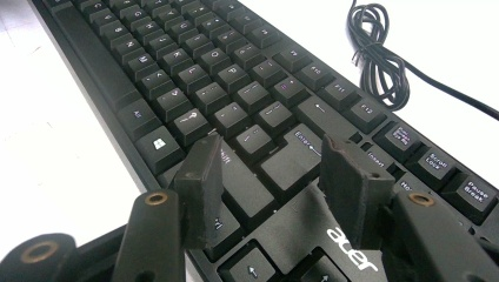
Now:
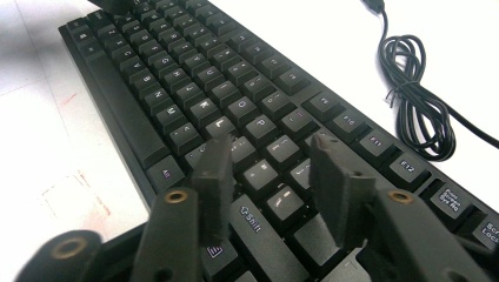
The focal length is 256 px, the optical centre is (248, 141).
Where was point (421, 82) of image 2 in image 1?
[384, 44]
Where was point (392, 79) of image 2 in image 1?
[358, 42]
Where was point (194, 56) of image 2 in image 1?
[168, 11]
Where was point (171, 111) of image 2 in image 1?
[143, 59]
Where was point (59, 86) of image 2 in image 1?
[21, 38]
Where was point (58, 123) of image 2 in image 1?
[21, 74]
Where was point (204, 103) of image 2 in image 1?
[177, 53]
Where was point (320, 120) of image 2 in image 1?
[289, 71]
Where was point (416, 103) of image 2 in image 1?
[378, 61]
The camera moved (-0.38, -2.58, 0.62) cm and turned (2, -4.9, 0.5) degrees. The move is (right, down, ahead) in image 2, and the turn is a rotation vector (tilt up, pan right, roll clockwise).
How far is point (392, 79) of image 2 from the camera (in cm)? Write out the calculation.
Same point in image 1: (358, 42)
Lens distortion: small
Without the rotation = (358, 42) rotated by (-2, 4.9, -0.5) degrees = (382, 47)
Disparity in y = 47 - 79 = -32 px
Pixels from centre = 47 - 141 = -94 px
Depth = (focal length * move down - pixels from centre * move ahead) / disparity = (256 * (-2.58) - (-94) * 0.62) / (-32) = (-660.48 - (-58.28)) / (-32) = -602.2 / (-32) = 18.8 cm
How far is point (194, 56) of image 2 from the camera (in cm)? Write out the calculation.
Same point in image 1: (168, 11)
Lens distortion: small
Without the rotation = (168, 11) rotated by (-2, 4.9, -0.5) degrees = (192, 25)
Disparity in y = 25 - 56 = -31 px
Pixels from centre = 25 - 141 = -116 px
Depth = (focal length * move down - pixels from centre * move ahead) / disparity = (256 * (-2.58) - (-116) * 0.62) / (-31) = (-660.48 - (-71.92)) / (-31) = -588.56 / (-31) = 19.0 cm
